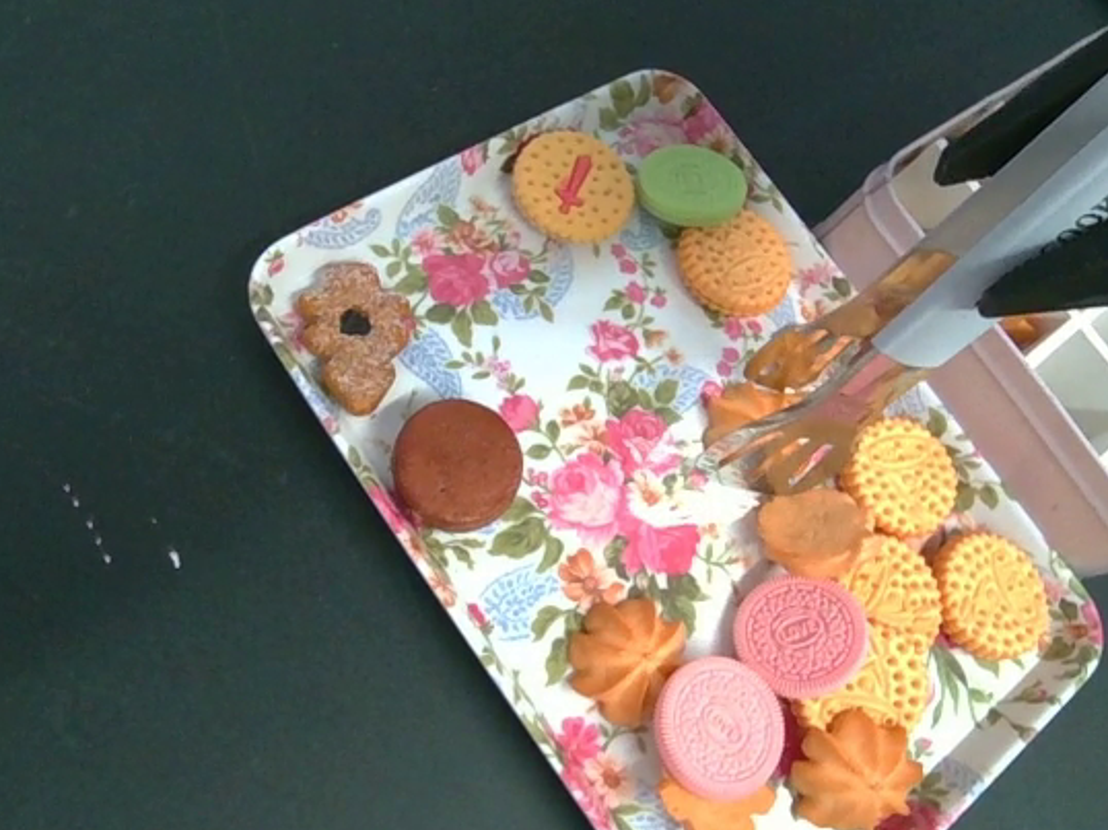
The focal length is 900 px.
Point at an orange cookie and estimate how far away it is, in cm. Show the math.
Position in the image: (989, 581)
Edges: (981, 533), (1002, 658)
Size in the image = √((1002 − 981)² + (658 − 533)²) = 127 px
Real size ≈ 4.7 cm
Distance from the camera = focal length × real size / size in the image = 900 × 4.7 / 127 = 33.3 cm
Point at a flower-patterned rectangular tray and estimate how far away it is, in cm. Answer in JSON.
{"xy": [565, 334], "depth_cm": 34.0}
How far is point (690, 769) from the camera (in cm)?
28.0
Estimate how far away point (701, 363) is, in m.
0.349
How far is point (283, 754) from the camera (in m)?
0.278
